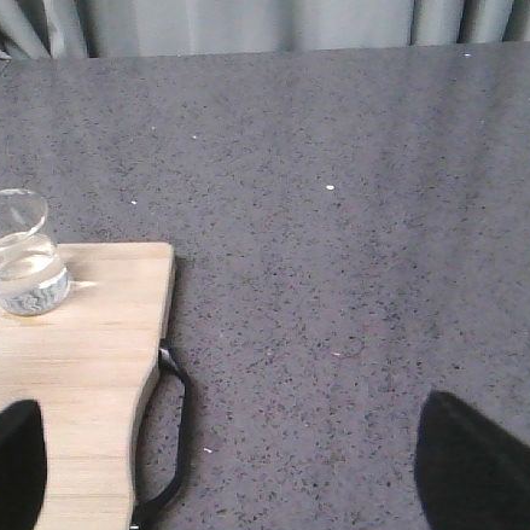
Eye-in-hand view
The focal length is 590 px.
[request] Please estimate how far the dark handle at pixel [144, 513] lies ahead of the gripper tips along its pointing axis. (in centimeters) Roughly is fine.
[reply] 12
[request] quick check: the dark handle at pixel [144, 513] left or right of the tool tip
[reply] left
